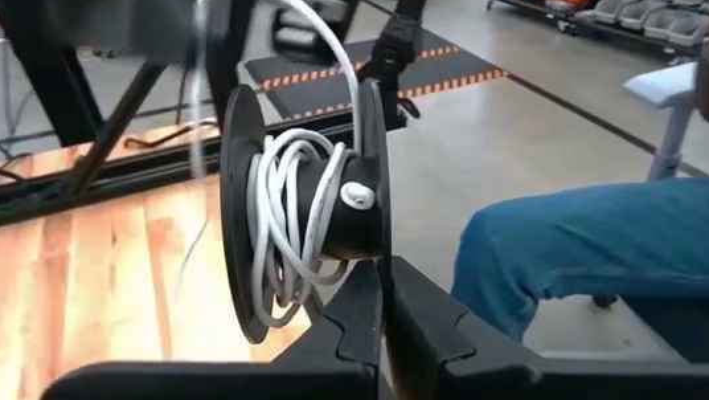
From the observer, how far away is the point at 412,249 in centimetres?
150.9

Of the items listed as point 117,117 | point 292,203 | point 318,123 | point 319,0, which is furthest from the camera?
point 318,123

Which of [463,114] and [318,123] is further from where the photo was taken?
[463,114]

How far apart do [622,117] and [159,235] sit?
2.360 m

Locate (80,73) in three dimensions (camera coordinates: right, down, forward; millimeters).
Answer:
(-593, -273, 898)

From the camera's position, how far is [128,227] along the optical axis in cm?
52.9

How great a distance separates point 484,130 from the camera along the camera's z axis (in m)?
2.149

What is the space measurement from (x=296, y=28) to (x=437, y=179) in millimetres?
1668

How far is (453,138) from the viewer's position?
2098mm

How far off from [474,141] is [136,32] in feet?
6.748

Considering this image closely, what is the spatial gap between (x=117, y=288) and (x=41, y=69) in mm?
626

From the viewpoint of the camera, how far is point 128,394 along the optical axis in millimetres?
32

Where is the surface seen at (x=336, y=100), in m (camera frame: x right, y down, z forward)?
(-0.104, -0.569, 2.456)

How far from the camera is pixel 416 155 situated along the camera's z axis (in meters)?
1.976

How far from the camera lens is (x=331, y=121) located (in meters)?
0.708

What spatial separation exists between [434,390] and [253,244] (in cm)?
7.2

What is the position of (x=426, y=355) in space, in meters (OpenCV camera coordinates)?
(0.011, 0.023, 0.063)

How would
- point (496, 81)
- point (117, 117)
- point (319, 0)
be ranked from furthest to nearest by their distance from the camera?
1. point (496, 81)
2. point (117, 117)
3. point (319, 0)

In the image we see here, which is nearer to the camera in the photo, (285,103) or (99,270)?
(99,270)

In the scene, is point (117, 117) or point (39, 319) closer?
point (39, 319)

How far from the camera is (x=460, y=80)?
263.5 cm

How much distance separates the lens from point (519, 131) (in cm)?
212.8

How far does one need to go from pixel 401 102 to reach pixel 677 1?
9.669 ft
